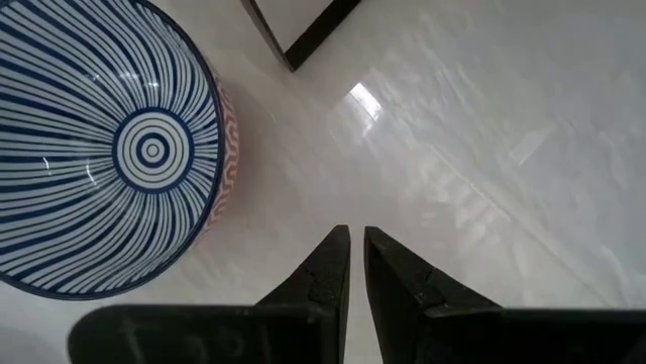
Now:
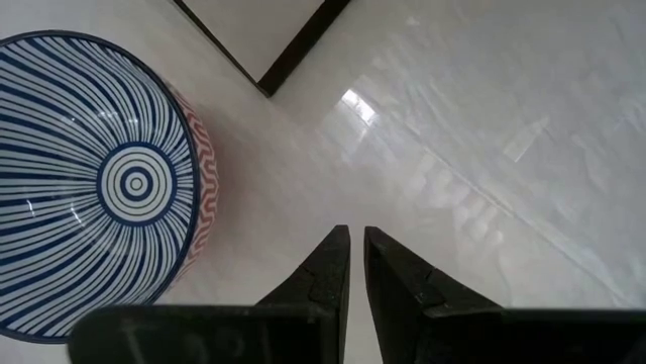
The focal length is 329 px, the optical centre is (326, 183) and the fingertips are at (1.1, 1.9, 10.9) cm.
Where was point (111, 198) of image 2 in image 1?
[126, 162]
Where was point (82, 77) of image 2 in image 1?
[104, 34]
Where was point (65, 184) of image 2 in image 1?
[81, 145]
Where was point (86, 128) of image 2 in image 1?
[104, 89]
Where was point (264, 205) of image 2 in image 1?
[280, 180]
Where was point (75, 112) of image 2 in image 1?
[93, 71]
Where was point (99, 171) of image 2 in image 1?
[115, 134]
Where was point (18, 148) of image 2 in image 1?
[36, 104]
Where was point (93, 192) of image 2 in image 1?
[108, 156]
